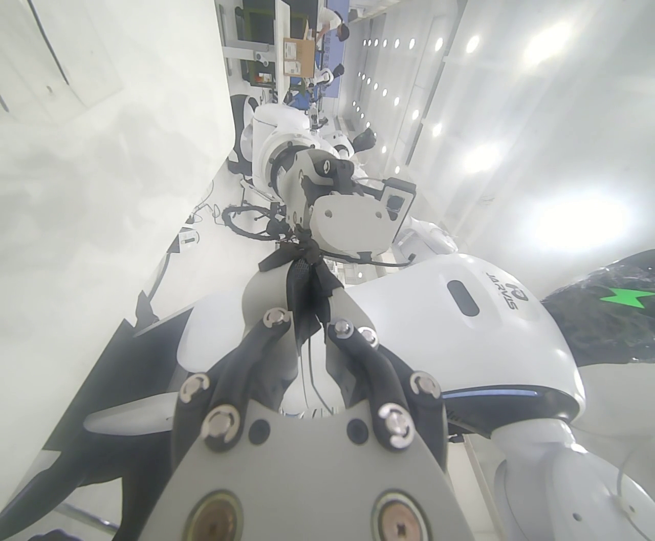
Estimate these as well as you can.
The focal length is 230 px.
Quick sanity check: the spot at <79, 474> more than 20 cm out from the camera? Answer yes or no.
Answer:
Yes.
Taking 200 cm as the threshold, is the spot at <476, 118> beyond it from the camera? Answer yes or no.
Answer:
Yes.
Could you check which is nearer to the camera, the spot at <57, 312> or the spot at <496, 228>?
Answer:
spot at <57, 312>
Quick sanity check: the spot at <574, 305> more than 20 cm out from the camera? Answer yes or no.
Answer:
Yes.
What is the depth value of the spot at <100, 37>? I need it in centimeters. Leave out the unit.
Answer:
23.8
